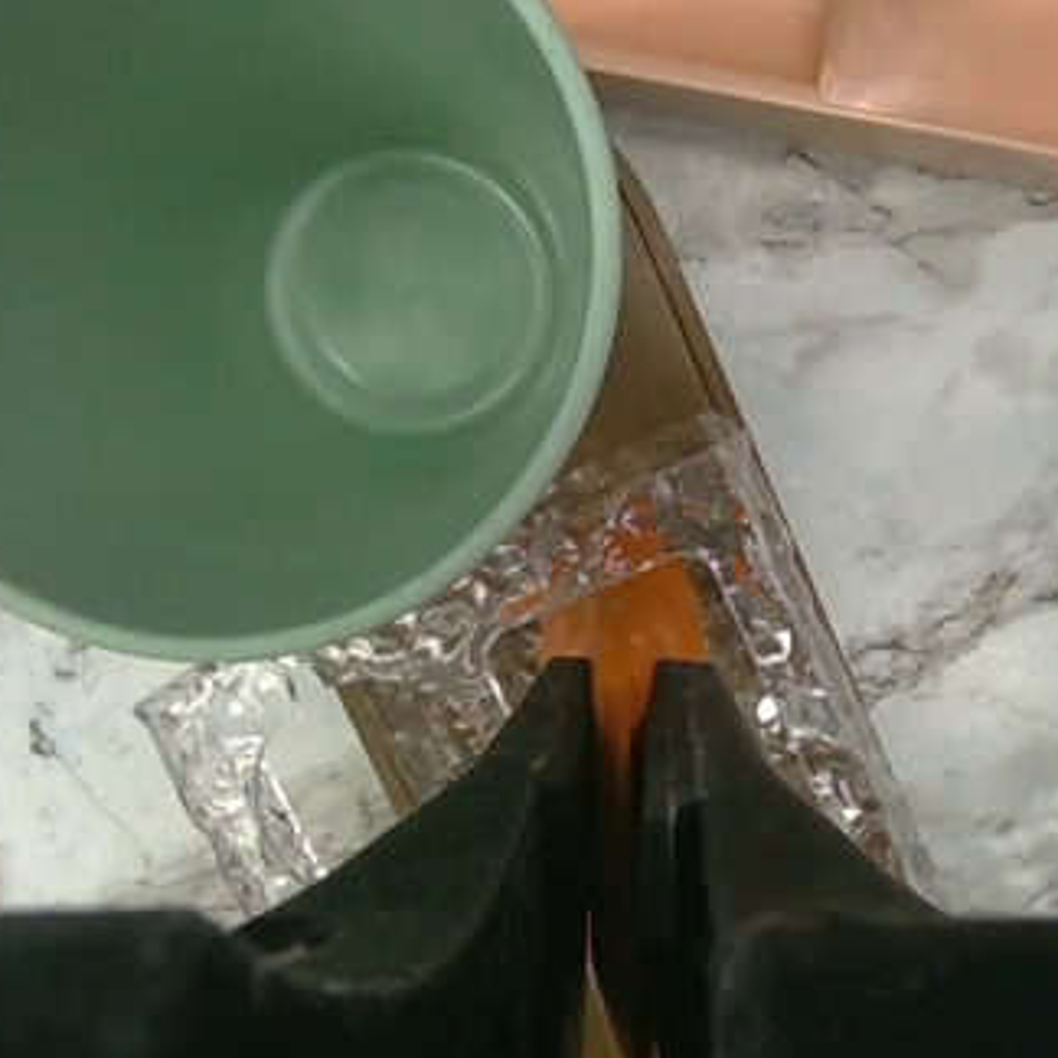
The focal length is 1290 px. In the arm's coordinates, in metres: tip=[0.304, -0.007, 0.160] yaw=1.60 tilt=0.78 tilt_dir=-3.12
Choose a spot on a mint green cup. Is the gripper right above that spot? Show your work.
Mint green cup: pixel (194, 200)
Going straight down, the gripper lands at: (644, 541)
Error right in the image: about -0.074 m
Error up in the image: about 0.065 m
Image right, in the arm's axes = (cos(yaw), sin(yaw)) = (cos(1.60), sin(1.60)) = (-0.029, 1.000)
Image up, in the arm's axes = (-sin(yaw), cos(yaw)) = (-1.000, -0.029)
Move = error right * image right + error up * image up = -0.074 * (-0.029, 1.000) + 0.065 * (-1.000, -0.029) = (-0.063, -0.076) m
New position = tip + move = (0.304, -0.007) + (-0.063, -0.076) = (0.241, -0.083) m
Length of the move = sqrt((-0.063)^2 + (-0.076)^2) = 0.099 m
Lined up (within 0.02 m)? 0.099 >= 0.02, so no
